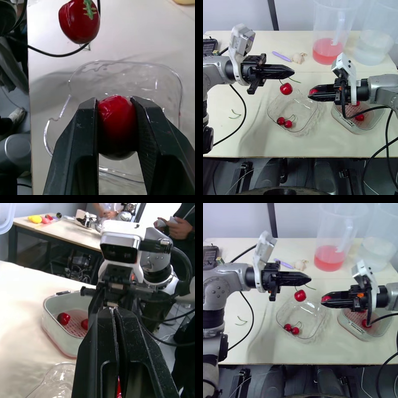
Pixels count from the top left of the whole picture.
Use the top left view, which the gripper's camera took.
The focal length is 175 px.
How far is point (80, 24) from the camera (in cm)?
10.9
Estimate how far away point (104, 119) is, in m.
0.078
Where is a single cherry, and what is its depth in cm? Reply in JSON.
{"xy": [116, 123], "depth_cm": 7.7}
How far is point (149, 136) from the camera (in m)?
0.065
